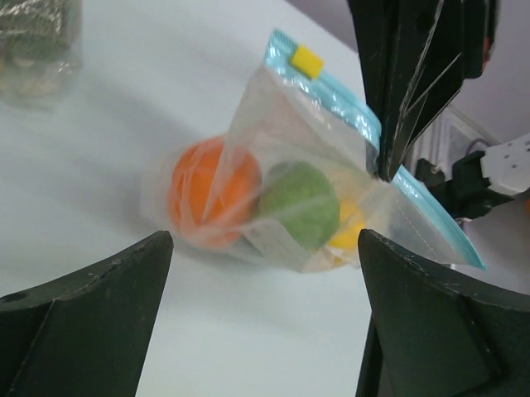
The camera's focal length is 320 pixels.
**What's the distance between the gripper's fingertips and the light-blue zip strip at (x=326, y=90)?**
Looks like 0.079 m.

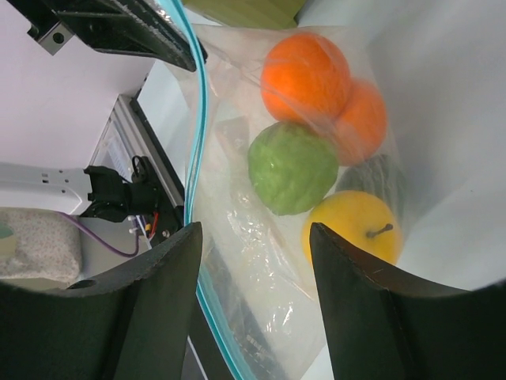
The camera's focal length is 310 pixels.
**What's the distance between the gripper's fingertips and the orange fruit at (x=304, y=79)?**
Looks like 0.134 m.

